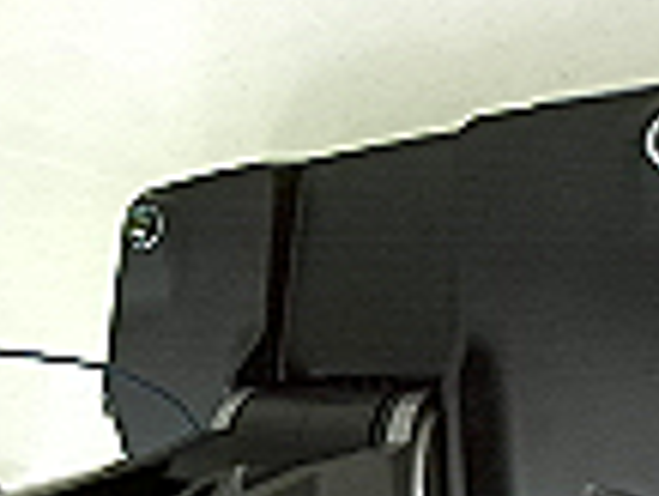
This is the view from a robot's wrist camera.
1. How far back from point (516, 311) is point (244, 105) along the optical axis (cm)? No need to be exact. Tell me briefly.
The gap is 53 centimeters.
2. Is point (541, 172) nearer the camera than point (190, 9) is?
Yes
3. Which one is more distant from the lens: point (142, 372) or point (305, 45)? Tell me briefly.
Point (305, 45) is farther.
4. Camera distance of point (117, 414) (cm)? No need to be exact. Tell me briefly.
61 centimeters.
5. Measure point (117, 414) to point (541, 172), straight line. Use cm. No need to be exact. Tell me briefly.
Approximately 51 centimeters.
